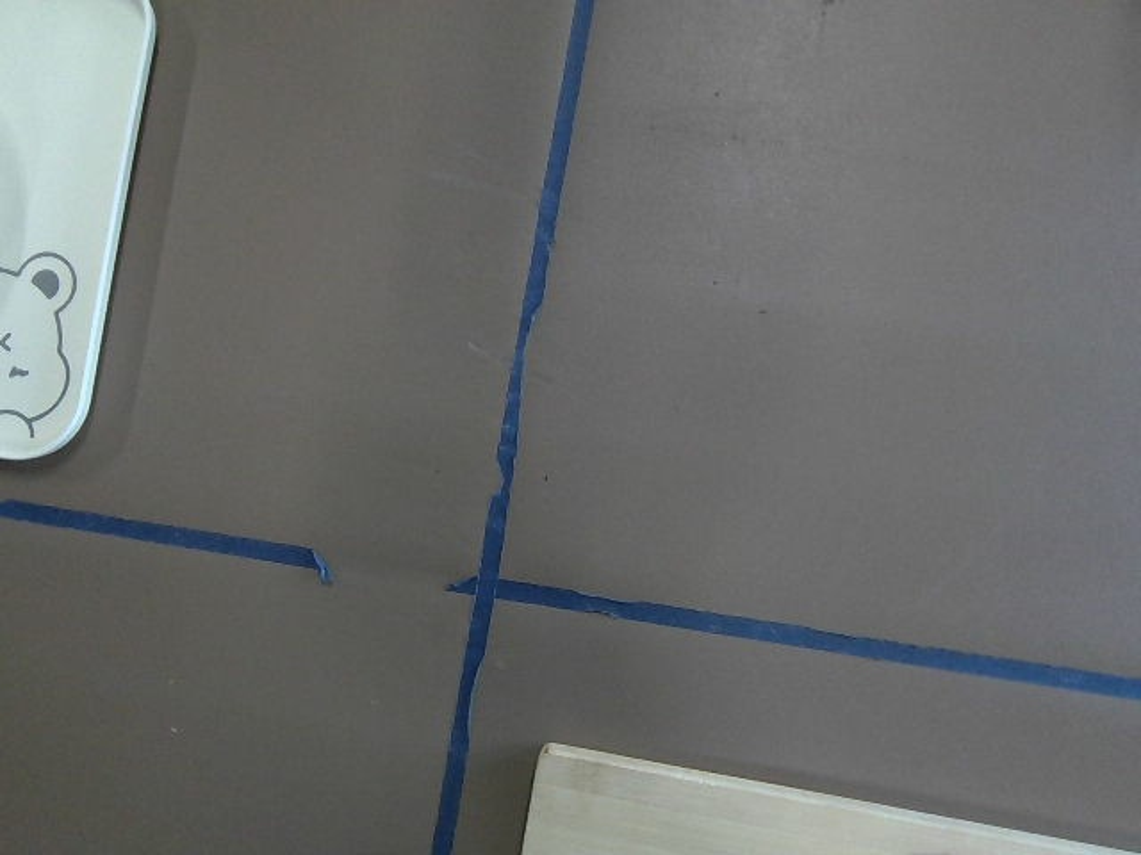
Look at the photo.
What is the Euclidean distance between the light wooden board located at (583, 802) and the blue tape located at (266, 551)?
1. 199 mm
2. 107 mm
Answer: 1
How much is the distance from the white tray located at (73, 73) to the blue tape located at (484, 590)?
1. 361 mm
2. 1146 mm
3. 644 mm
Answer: 1
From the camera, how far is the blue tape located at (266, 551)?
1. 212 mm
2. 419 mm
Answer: 2
